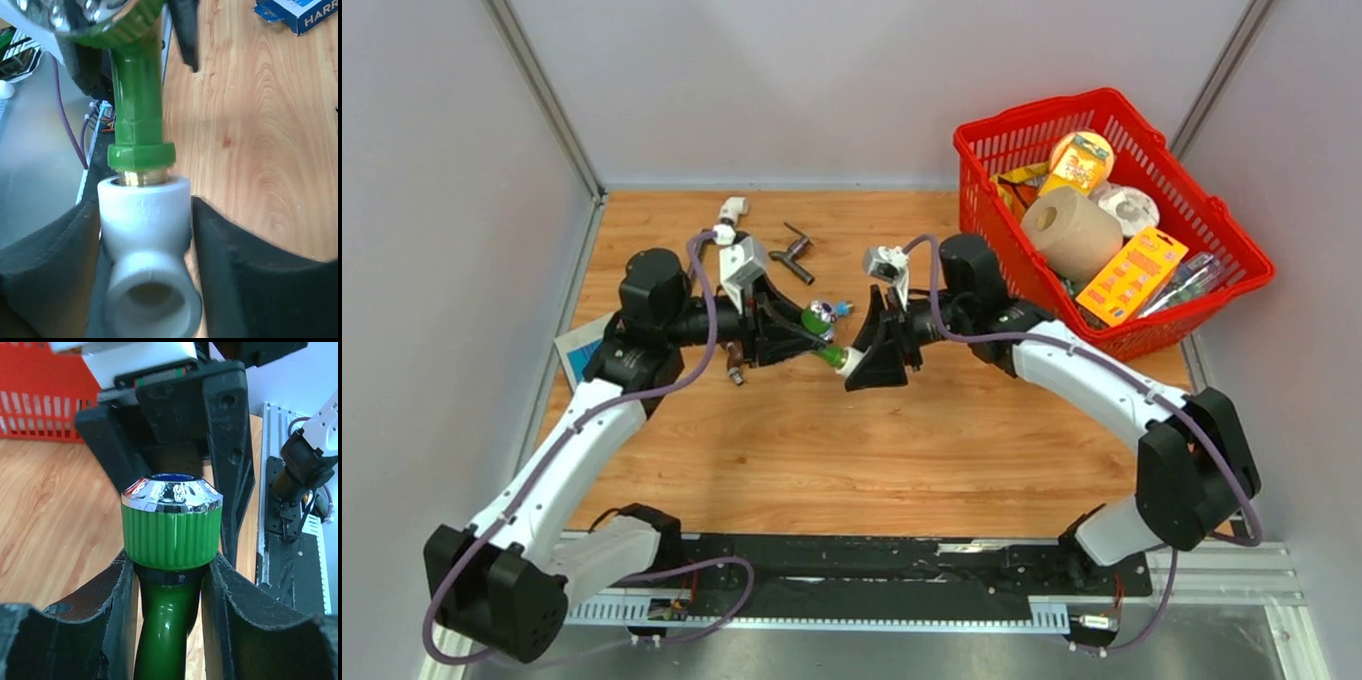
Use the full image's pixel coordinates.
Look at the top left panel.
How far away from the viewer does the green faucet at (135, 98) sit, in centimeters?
Around 11.1 cm.
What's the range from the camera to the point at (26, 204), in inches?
It's 21.4 in away.
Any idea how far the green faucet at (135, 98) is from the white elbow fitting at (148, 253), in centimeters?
Somewhere around 5.7 cm.
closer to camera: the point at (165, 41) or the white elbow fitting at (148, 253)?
That's the white elbow fitting at (148, 253).
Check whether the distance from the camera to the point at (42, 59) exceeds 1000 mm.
No
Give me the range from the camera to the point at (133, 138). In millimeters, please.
Depth: 114 mm.
